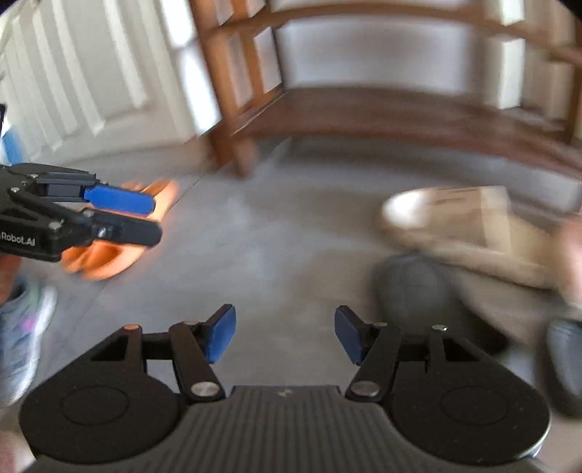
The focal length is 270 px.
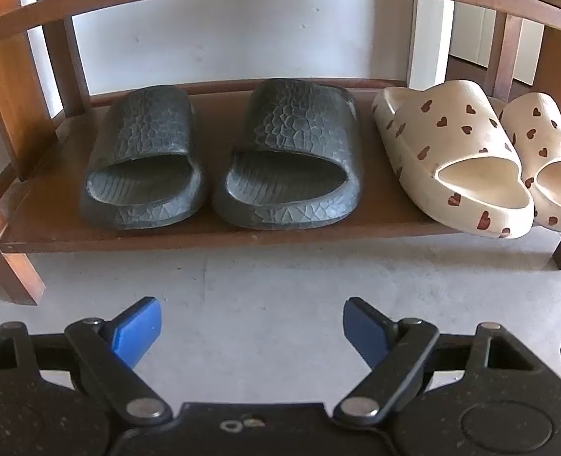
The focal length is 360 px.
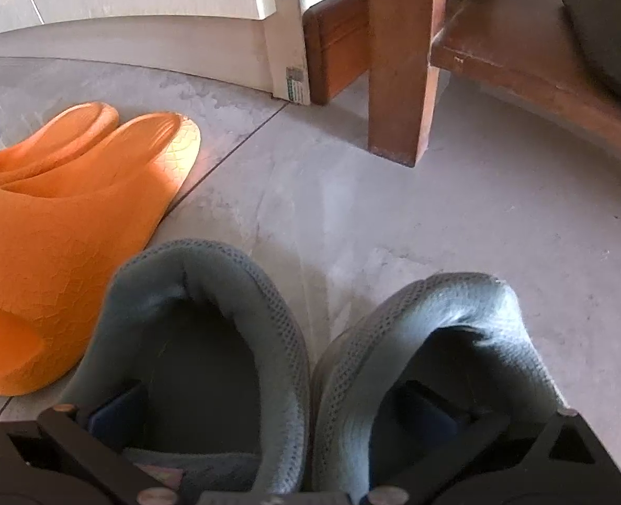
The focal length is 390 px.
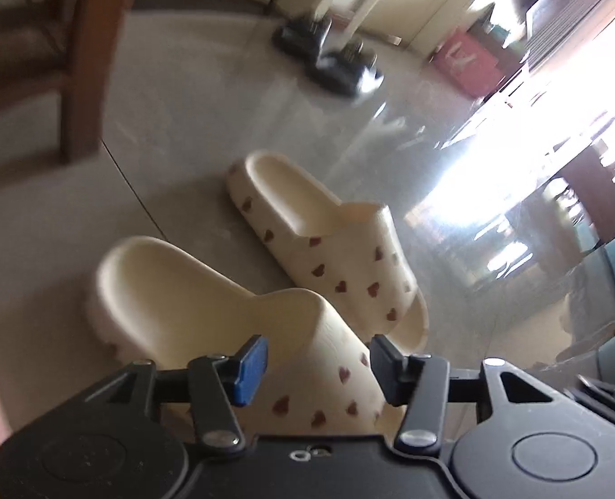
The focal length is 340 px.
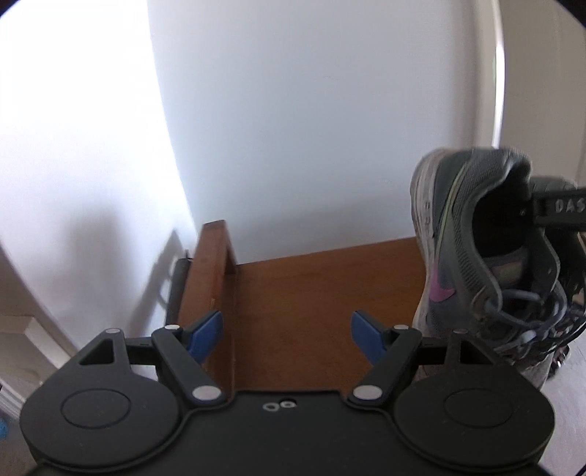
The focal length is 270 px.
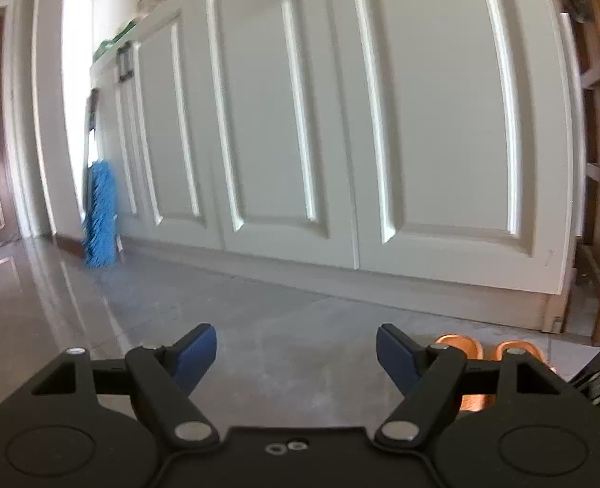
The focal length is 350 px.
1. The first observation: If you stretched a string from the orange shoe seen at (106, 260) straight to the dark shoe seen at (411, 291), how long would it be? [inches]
18.7
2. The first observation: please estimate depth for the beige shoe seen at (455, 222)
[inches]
11.0
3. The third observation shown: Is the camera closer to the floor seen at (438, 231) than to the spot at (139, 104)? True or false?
true
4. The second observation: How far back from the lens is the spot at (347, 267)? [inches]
16.4
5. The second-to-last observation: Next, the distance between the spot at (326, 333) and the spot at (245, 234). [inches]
10.6
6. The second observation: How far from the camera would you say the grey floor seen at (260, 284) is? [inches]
15.7
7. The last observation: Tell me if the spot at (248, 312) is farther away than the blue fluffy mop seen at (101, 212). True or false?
false
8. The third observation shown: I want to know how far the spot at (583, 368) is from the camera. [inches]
6.9
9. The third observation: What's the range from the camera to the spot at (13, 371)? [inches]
6.6
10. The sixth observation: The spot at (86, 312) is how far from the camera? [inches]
34.5
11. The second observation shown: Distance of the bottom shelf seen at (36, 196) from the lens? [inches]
14.0
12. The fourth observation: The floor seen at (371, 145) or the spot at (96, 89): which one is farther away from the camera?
floor seen at (371, 145)
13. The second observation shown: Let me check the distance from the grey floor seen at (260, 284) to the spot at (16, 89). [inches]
15.4
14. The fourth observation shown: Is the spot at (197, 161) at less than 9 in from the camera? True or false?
false
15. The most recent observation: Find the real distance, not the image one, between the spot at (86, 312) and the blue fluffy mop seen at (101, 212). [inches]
22.0
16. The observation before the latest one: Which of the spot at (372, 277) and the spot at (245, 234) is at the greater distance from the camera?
spot at (245, 234)
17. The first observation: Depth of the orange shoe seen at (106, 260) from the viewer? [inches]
15.7
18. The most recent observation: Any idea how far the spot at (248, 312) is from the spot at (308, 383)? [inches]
11.9
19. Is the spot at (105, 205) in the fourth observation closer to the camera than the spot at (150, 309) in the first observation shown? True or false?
true
